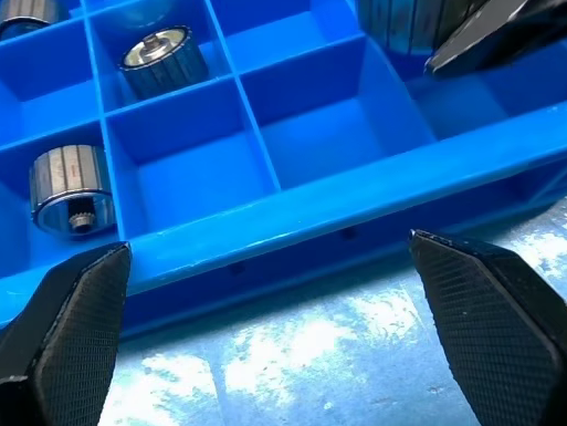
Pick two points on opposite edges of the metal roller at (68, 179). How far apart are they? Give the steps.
Physical span ≈ 3.3 cm
Opposite edges: (64, 146), (76, 237)
Span in the image = √((76 - 64)² + (237 - 146)²) = 92 px
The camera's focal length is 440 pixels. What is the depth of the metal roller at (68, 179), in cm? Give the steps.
Distance = focal length × physical span / span in the image = 440 × 3.3 / 92 = 15.8 cm
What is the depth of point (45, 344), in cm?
6.3
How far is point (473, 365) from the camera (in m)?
0.079
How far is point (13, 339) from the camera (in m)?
0.065
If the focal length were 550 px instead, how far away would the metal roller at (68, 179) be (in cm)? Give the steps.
Distance = focal length × physical span / span in the image = 550 × 3.3 / 92 = 19.7 cm
